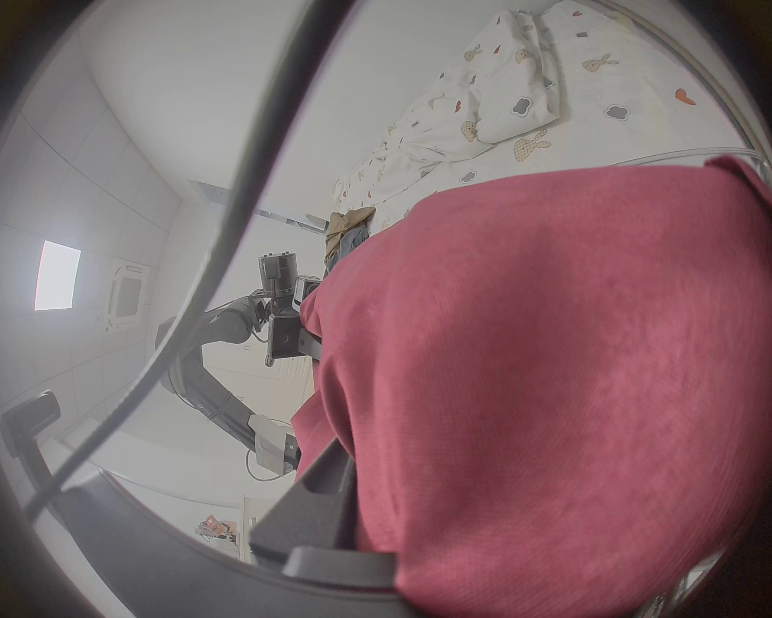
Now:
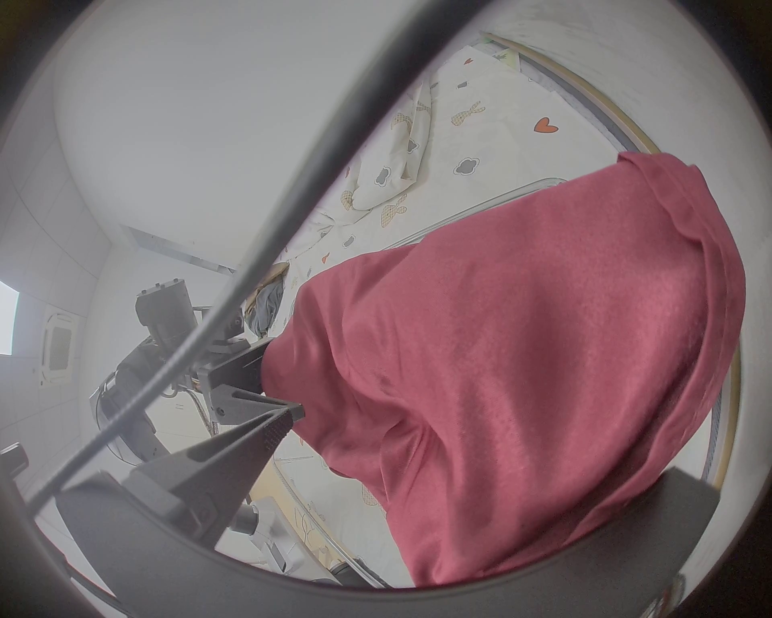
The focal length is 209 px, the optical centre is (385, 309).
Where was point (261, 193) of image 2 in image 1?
[341, 138]
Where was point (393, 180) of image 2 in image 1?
[537, 111]
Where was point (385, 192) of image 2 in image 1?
[523, 124]
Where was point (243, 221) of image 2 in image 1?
[319, 169]
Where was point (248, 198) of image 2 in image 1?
[326, 144]
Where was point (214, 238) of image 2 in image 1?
[287, 188]
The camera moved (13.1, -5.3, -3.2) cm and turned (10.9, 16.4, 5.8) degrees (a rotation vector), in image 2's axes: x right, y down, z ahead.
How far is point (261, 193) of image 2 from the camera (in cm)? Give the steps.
In image 1: (341, 138)
Lens distortion: too large to triangulate
Depth ≈ 119.1 cm
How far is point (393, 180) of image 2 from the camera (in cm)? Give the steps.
In image 1: (537, 111)
Lens distortion: too large to triangulate
Depth ≈ 37.2 cm
